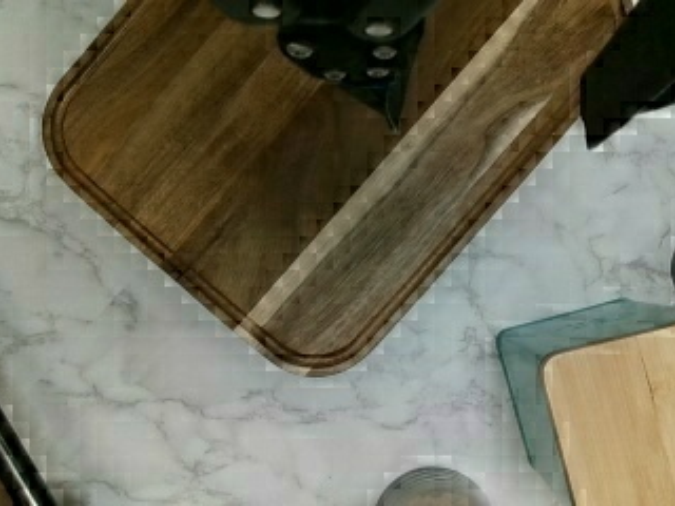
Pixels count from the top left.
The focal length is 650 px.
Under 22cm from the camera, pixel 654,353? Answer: No
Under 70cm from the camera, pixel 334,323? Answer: Yes
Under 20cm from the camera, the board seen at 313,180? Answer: No
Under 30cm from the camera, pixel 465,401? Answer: No
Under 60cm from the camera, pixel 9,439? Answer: Yes
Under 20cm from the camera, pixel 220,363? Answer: No
